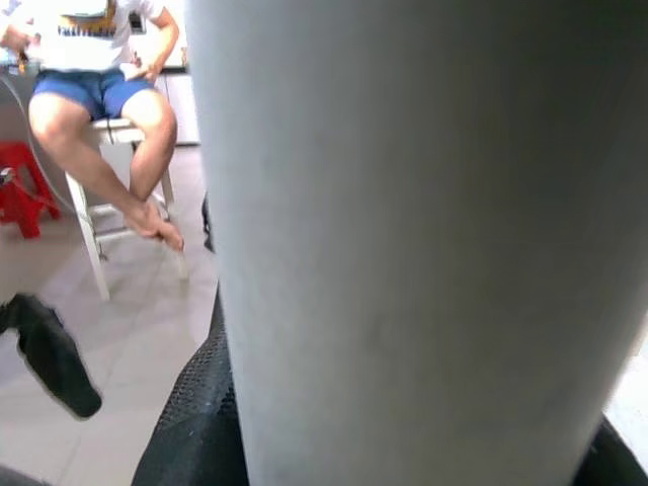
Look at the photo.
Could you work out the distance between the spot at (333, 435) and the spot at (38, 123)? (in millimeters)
Just about 1286 mm.
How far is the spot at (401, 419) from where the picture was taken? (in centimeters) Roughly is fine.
About 6 cm.
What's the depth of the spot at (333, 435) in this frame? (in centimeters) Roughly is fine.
6 cm or so.
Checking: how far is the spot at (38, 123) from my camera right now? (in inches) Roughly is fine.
The depth is 42 in.
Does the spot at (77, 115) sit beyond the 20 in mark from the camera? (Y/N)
Y
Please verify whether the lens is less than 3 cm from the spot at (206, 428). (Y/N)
N
